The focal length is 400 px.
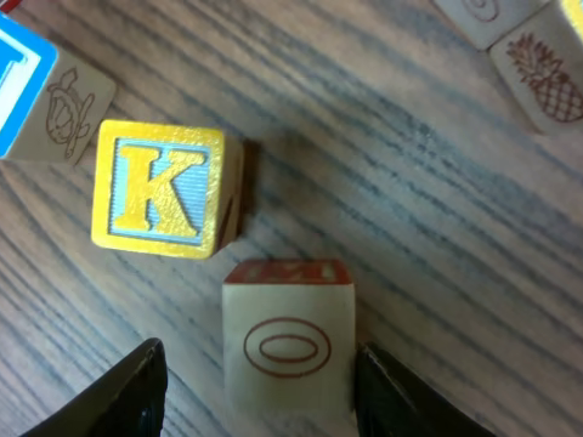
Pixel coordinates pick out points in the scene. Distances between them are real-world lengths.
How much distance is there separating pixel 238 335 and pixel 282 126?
6.0 cm

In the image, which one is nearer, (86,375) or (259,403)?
(259,403)

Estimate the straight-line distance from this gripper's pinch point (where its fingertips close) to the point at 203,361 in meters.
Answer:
0.033

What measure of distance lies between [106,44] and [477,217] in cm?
12.0

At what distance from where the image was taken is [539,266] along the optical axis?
0.115 metres

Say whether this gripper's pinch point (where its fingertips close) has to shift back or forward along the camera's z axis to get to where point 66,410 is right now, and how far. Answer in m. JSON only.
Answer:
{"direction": "back", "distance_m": 0.036}

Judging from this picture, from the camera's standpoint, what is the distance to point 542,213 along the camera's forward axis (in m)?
0.115

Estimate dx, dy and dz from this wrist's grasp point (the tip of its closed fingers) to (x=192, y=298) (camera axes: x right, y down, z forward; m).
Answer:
(-0.022, -0.010, 0.024)

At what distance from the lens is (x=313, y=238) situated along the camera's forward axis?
0.117 meters

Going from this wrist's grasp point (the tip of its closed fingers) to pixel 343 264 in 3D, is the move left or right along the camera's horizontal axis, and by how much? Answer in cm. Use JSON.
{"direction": "right", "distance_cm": 2.3}

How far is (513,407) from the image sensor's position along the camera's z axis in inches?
4.66

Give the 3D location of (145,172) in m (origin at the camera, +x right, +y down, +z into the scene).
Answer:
(-0.033, -0.010, 0.086)

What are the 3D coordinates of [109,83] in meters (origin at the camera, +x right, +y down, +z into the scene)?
(-0.053, -0.039, 0.110)

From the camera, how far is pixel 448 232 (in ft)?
0.379

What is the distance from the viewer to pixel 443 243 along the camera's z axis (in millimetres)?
116

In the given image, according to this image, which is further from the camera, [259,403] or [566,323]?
[566,323]

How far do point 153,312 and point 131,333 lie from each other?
10mm

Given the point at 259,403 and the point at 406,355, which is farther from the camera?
the point at 406,355

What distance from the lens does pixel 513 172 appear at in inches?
4.49

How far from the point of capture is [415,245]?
116mm

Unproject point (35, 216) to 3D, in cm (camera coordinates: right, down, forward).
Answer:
(-8.1, -0.1, 11.8)

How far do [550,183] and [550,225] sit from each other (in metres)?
0.011

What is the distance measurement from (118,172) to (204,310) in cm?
5.2

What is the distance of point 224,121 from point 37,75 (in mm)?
49

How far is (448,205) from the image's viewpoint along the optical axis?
4.53 inches
